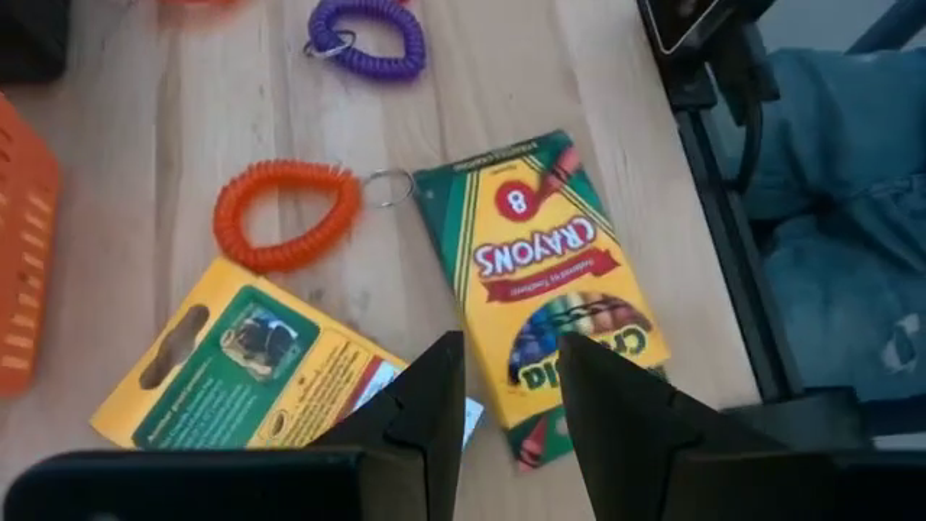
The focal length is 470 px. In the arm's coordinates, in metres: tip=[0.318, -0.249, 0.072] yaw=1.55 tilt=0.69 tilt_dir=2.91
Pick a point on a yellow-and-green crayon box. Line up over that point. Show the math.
Yellow-and-green crayon box: pixel (538, 274)
Where the gripper would land: (461, 376)
Offset right in the image ≈ 0.027 m
Offset up in the image ≈ 0.038 m
Image right, in the arm's axes = (cos(yaw), sin(yaw)) = (cos(1.55), sin(1.55)) = (0.021, 1.000)
Image up, in the arm's axes = (-sin(yaw), cos(yaw)) = (-1.000, 0.021)
Move = offset right · image right + offset up · image up = 0.027 · (0.021, 1.000) + 0.038 · (-1.000, 0.021) = (-0.037, 0.028) m
New position = tip + move = (0.318, -0.249) + (-0.037, 0.028) = (0.281, -0.221) m
Length of the move = √((-0.037)² + 0.028²) = 0.046 m
Lined up to begin with (within 0.02 m)? 0.046 ≥ 0.02, so no
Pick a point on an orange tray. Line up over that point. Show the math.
Orange tray: pixel (31, 181)
Where the gripper would land: (461, 376)
Offset right in the image ≈ -0.156 m
Offset up in the image ≈ 0.065 m
Image right, in the arm's axes = (cos(yaw), sin(yaw)) = (cos(1.55), sin(1.55)) = (0.021, 1.000)
Image up, in the arm's axes = (-sin(yaw), cos(yaw)) = (-1.000, 0.021)
Move = offset right · image right + offset up · image up = -0.156 · (0.021, 1.000) + 0.065 · (-1.000, 0.021) = (-0.068, -0.155) m
New position = tip + move = (0.318, -0.249) + (-0.068, -0.155) = (0.250, -0.404) m
Length of the move = √((-0.068)² + (-0.155)²) = 0.169 m
Lined up to begin with (within 0.02 m)? 0.169 ≥ 0.02, so no
